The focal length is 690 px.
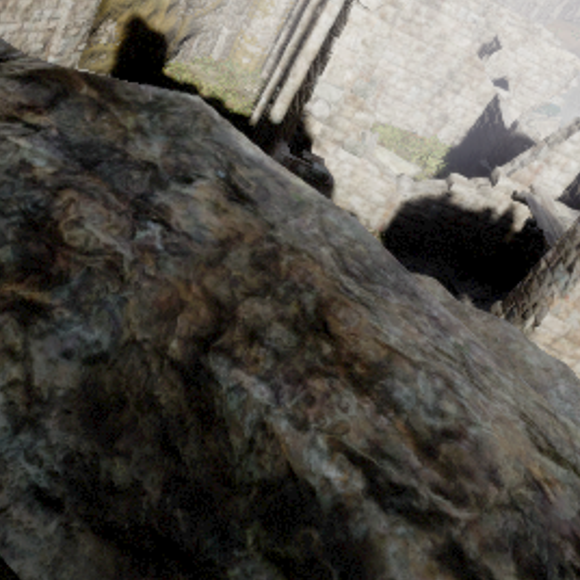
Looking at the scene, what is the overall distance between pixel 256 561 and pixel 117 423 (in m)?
0.40

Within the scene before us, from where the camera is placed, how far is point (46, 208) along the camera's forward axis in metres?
1.69

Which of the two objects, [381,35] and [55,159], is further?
[381,35]

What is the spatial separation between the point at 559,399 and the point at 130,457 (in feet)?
15.8

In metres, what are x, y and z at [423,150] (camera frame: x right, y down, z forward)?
(5.87, -6.37, 30.85)

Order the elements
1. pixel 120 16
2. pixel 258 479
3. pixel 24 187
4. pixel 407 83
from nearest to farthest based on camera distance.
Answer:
1. pixel 258 479
2. pixel 24 187
3. pixel 120 16
4. pixel 407 83

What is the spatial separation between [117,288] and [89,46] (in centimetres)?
2409

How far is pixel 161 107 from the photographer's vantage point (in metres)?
1.98

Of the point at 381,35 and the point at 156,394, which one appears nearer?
the point at 156,394

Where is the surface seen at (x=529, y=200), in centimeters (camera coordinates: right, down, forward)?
(563, -224, 1684)

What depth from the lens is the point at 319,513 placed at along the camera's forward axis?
1.45m

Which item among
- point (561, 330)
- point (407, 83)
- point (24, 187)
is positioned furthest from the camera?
point (407, 83)

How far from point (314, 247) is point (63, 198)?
0.65m

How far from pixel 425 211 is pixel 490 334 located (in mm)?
18472

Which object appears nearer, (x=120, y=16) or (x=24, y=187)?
(x=24, y=187)

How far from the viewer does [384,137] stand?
3062 cm

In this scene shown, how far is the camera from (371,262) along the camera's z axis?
6.03 ft

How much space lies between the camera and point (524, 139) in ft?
86.7

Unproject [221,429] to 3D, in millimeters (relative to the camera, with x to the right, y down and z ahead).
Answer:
(-151, 284, 1536)

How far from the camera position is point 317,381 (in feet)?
5.10

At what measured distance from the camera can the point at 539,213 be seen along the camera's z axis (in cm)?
1655

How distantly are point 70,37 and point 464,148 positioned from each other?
1838 cm

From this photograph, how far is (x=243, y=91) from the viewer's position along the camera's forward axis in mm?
28579
